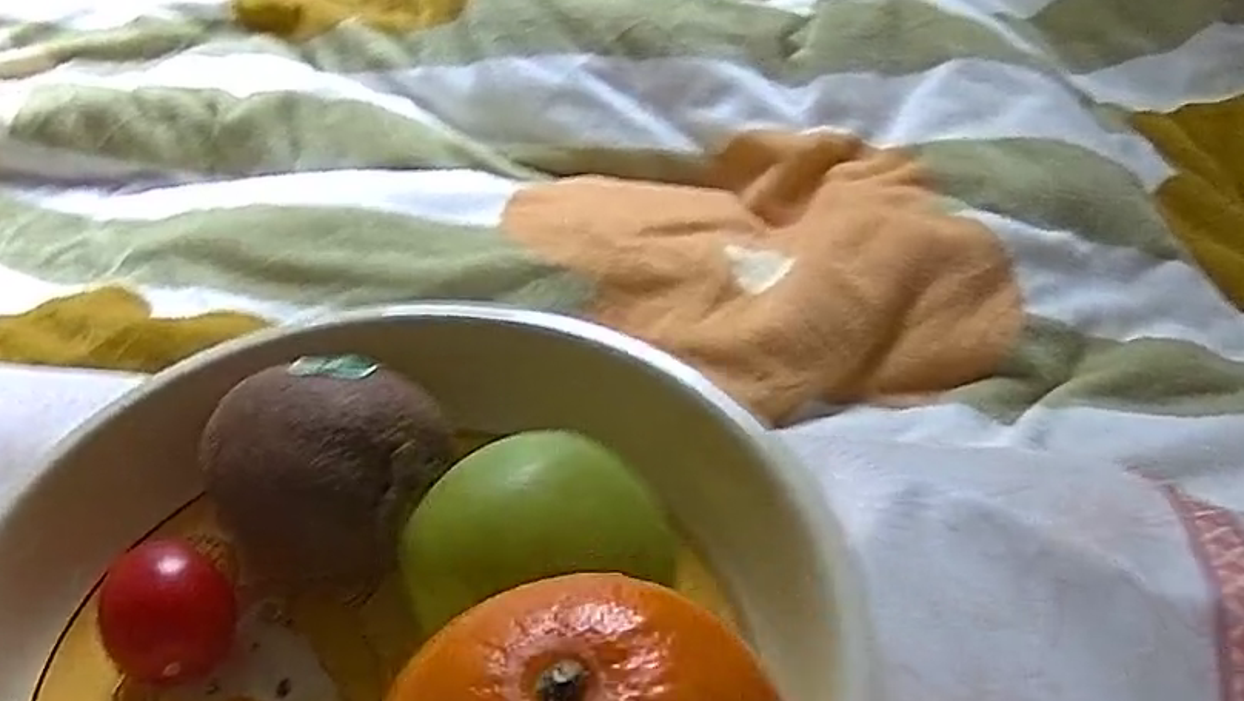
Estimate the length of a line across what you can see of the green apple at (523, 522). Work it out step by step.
Real size ≈ 4.9 cm
Opposite edges: (399, 549), (655, 495)
Size in the image = √((655 − 399)² + (549 − 495)²) = 262 px
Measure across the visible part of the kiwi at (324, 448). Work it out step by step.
Real size ≈ 5.4 cm
Opposite edges: (254, 573), (373, 363)
Size in the image = √((373 − 254)² + (573 − 363)²) = 241 px
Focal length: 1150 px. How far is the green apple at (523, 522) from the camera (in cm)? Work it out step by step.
Distance = focal length × real size / size in the image = 1150 × 4.9 / 262 = 21.5 cm
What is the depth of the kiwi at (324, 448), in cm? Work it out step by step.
Distance = focal length × real size / size in the image = 1150 × 5.4 / 241 = 25.8 cm
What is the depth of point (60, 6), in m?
0.897
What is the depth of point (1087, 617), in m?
0.241
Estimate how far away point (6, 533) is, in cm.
24.3
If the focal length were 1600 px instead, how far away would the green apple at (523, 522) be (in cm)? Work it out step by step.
Distance = focal length × real size / size in the image = 1600 × 4.9 / 262 = 29.9 cm
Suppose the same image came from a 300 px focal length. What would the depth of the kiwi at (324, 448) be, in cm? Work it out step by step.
Distance = focal length × real size / size in the image = 300 × 5.4 / 241 = 6.7 cm
